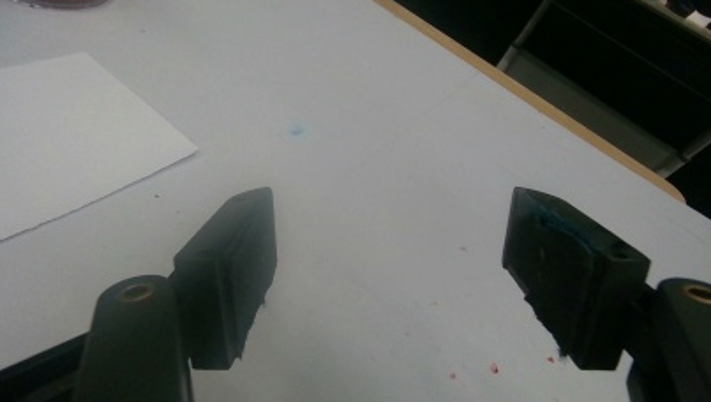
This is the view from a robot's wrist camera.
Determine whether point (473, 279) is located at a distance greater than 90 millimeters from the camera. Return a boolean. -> True
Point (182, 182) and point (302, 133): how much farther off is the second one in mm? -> 58 millimeters
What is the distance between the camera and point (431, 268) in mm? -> 217 millimeters
